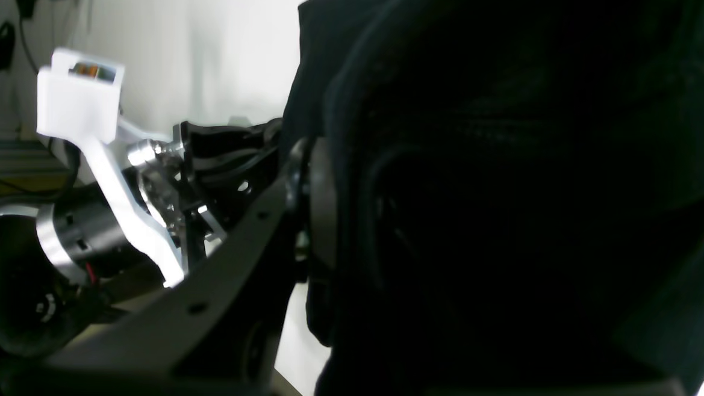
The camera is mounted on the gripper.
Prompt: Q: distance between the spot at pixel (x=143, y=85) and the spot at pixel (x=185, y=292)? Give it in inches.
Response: Roughly 14.6 in.

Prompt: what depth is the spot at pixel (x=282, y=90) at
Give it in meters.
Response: Depth: 0.241 m.

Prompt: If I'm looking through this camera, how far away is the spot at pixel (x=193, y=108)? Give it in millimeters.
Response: About 302 mm from the camera.

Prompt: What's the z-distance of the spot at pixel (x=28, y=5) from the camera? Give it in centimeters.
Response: 52.2 cm from the camera.

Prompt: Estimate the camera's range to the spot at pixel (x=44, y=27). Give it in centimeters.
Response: Close to 49.0 cm.

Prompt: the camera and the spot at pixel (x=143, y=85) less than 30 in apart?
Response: yep

